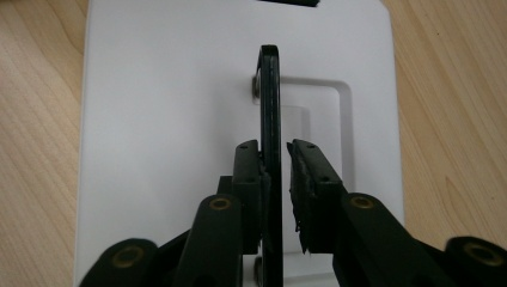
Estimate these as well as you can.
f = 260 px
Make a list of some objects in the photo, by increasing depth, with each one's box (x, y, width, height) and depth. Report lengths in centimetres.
1. black plastic part: [172, 194, 71, 93]; 6.7 cm
2. black plastic part: [80, 239, 78, 48]; 6.7 cm
3. black plastic part: [334, 194, 122, 93]; 7.1 cm
4. black plastic part: [287, 140, 60, 114]; 9.1 cm
5. white plastic tray: [75, 0, 328, 286]; 13.0 cm

